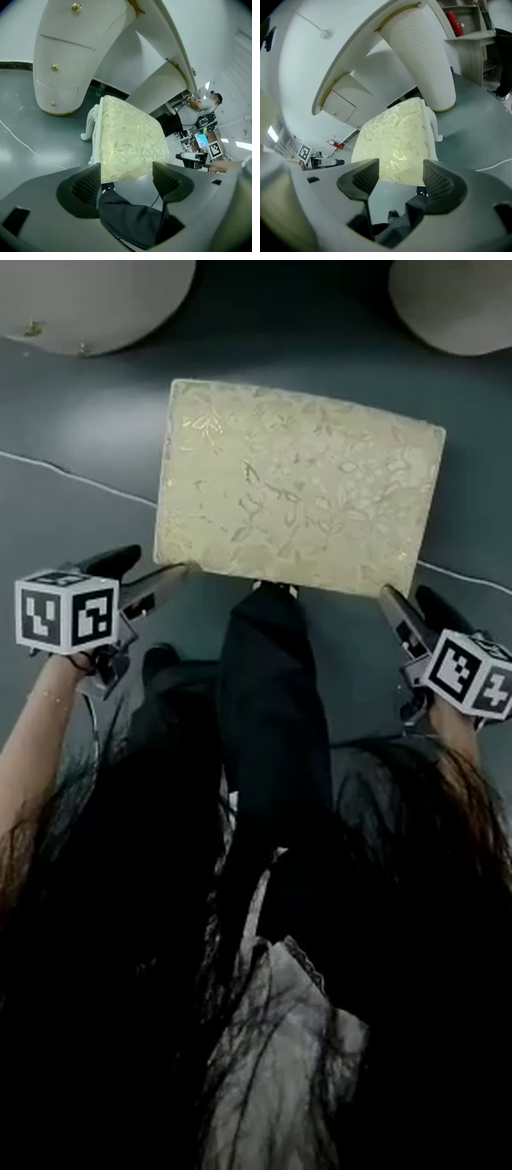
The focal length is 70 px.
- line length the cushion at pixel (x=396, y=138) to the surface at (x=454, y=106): 65.4 centimetres
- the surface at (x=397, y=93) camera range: 92.9 centimetres
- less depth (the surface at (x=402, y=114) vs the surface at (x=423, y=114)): the surface at (x=423, y=114)
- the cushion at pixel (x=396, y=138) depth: 19.5 centimetres
